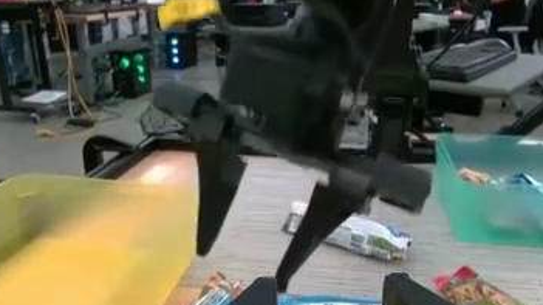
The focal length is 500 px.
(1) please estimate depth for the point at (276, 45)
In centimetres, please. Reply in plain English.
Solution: The point at (276, 45) has a depth from the camera of 25.9 cm.
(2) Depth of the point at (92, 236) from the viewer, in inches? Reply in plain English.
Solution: The point at (92, 236) sits 19.4 in from the camera.
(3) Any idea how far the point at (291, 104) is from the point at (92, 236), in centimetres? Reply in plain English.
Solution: Measured in 3D, the distance from the point at (291, 104) to the point at (92, 236) is 31.7 cm.
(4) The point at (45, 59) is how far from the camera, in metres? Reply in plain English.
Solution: Seen from the camera, the point at (45, 59) lies at a depth of 4.233 m.
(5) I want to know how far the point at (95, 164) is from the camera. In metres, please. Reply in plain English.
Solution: In this image, the depth of the point at (95, 164) is roughly 0.712 m.
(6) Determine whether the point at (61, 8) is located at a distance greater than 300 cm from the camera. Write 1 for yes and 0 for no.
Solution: 1
